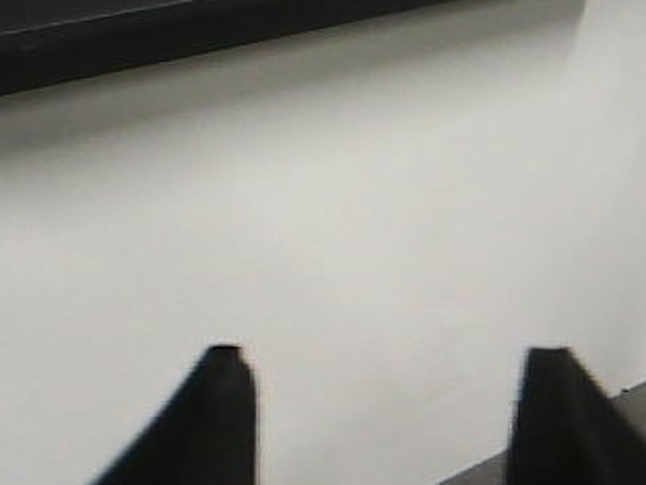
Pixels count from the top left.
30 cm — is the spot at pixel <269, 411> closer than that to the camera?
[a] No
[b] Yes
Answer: a
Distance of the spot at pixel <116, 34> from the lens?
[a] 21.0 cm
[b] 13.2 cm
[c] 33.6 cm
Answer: c
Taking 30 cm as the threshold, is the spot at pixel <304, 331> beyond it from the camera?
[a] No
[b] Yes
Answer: b
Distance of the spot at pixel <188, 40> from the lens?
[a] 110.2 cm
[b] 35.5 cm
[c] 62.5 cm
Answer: b
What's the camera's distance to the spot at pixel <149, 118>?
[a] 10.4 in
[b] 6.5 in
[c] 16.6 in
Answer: c
